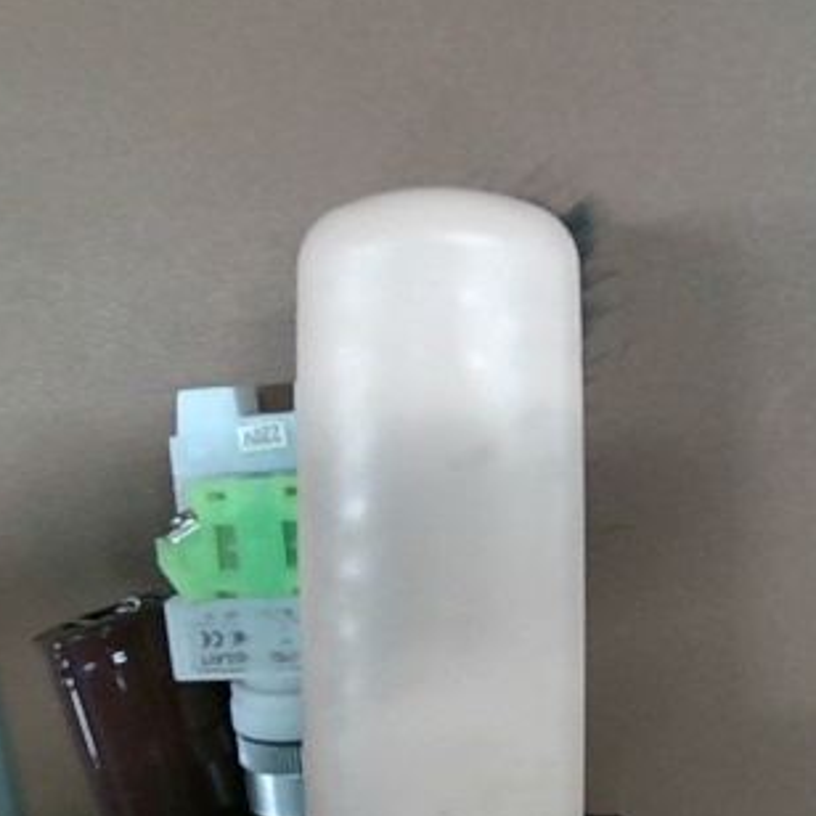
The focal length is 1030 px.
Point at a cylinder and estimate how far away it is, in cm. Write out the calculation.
Location: (435, 292)
Edge pixels: (306, 658), (581, 658)
Span in pixels = 581 - 306 = 275 px
Physical span ~ 3.8 cm
Distance = focal length * physical span / span in pixels = 1030 * 3.8 / 275 = 14.2 cm
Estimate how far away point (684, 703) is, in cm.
19.1
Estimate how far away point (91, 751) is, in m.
0.192
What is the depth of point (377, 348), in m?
0.131
